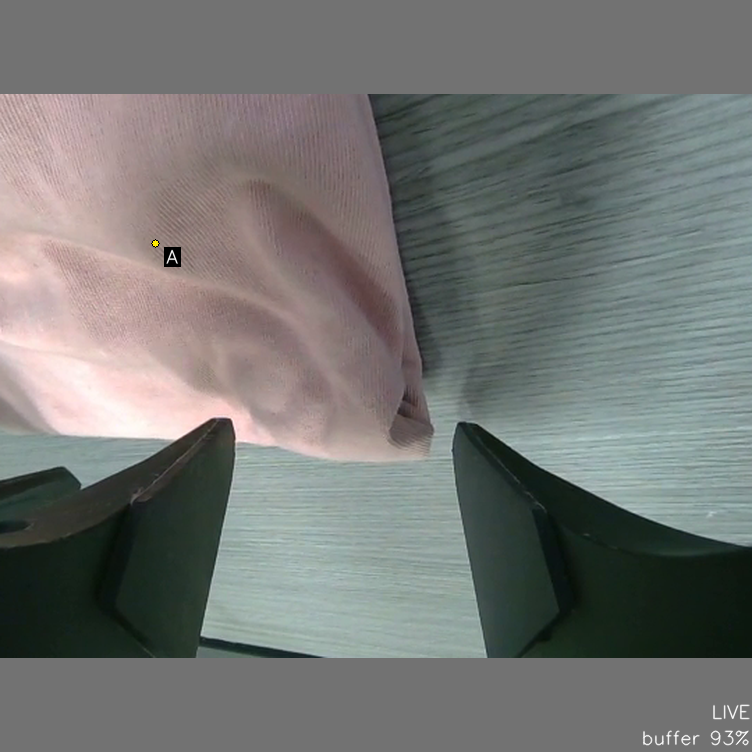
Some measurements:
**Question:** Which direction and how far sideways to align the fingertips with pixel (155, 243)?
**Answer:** left: 0.04 m

